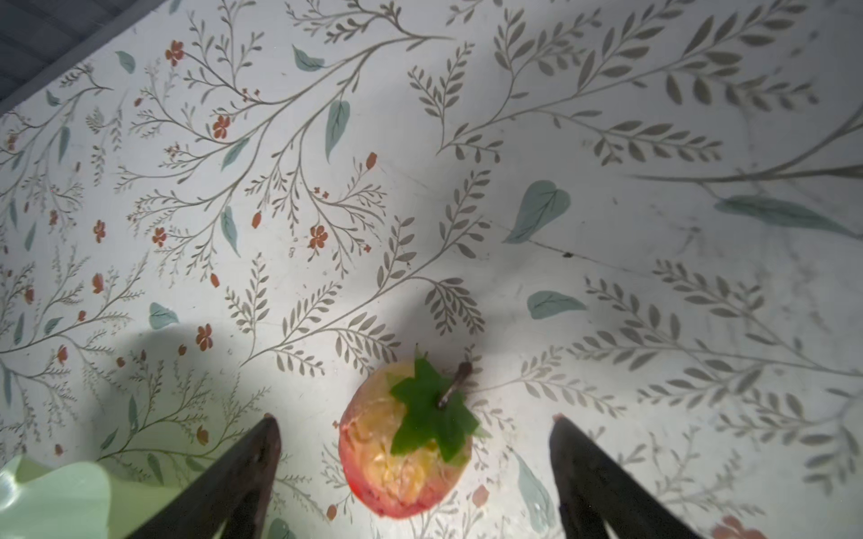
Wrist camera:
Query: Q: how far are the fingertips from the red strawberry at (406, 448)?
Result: Around 15 mm to the red strawberry at (406, 448).
